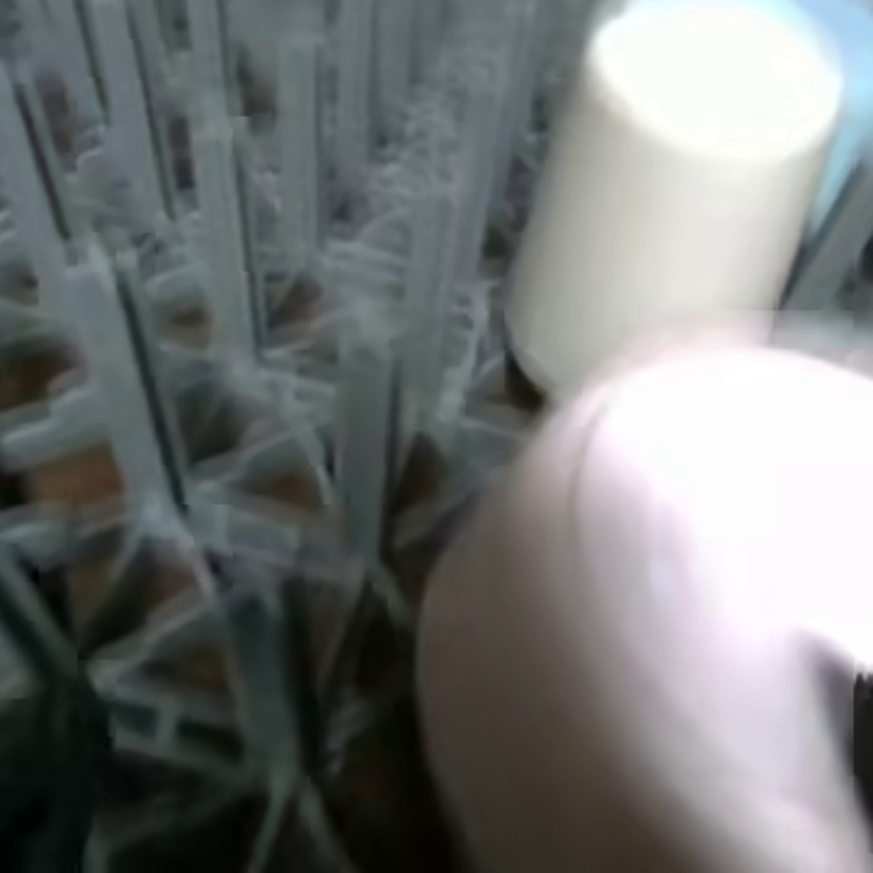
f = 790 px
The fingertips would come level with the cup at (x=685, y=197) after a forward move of 0.101 m.
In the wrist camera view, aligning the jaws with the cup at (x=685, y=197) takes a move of 0.046 m to the right and 0.045 m up.
